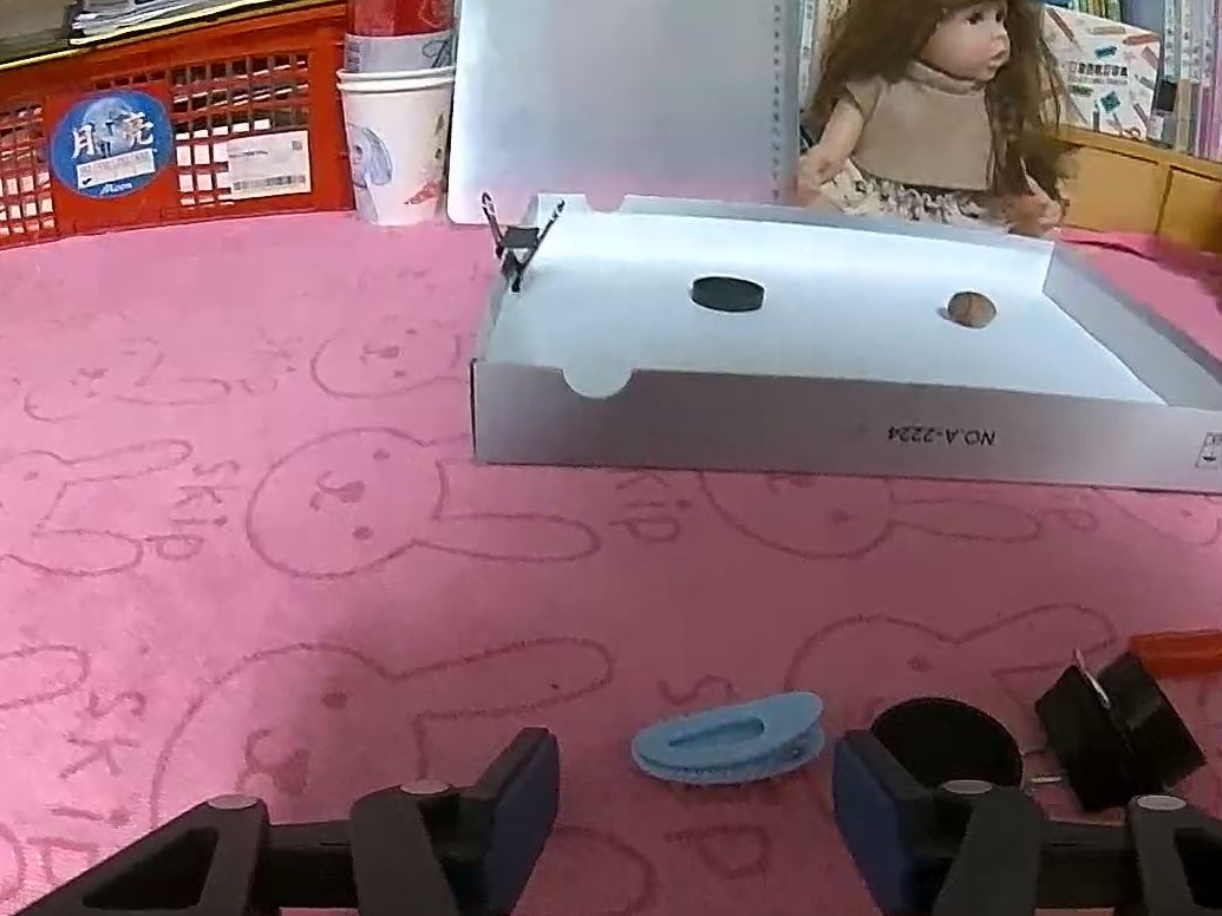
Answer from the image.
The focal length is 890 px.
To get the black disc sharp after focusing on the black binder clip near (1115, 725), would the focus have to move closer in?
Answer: no
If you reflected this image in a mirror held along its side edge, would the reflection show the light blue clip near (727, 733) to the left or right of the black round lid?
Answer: right
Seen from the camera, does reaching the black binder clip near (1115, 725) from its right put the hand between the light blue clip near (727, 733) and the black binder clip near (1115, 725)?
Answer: no
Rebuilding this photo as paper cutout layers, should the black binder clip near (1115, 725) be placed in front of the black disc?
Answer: yes
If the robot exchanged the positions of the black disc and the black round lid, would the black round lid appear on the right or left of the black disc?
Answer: left
